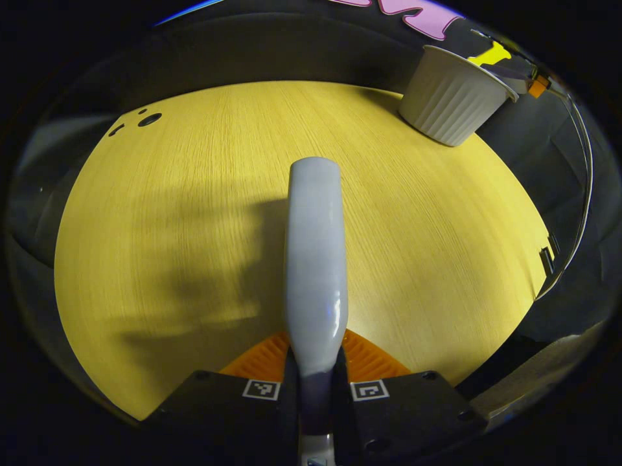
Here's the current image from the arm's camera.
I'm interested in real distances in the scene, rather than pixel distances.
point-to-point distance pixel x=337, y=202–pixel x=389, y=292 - 0.11 m.
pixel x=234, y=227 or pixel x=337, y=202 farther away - Pixel x=234, y=227.
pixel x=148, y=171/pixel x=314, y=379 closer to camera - Pixel x=314, y=379.
